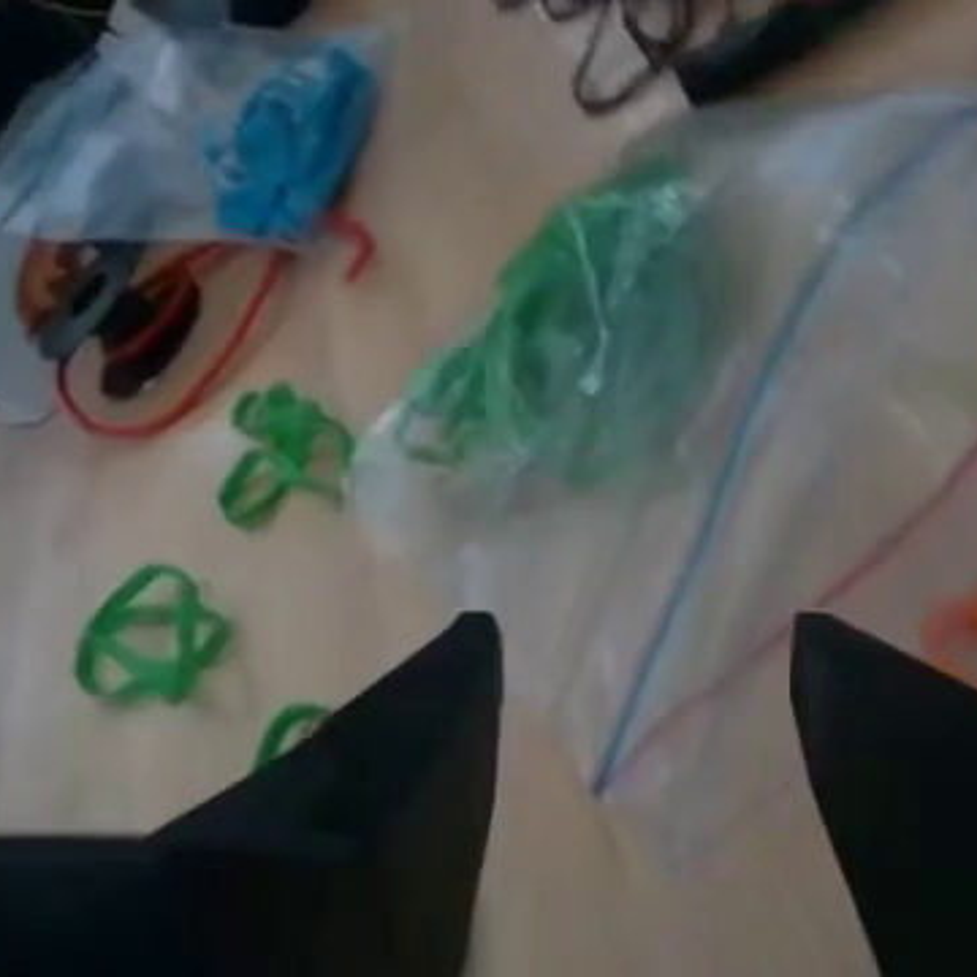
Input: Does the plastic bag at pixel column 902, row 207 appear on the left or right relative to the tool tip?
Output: right
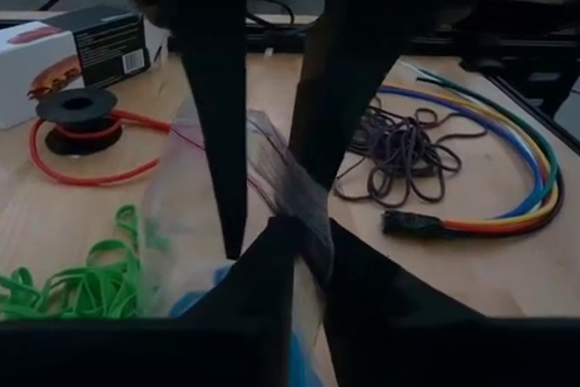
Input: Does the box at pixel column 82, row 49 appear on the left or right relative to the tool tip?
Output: left
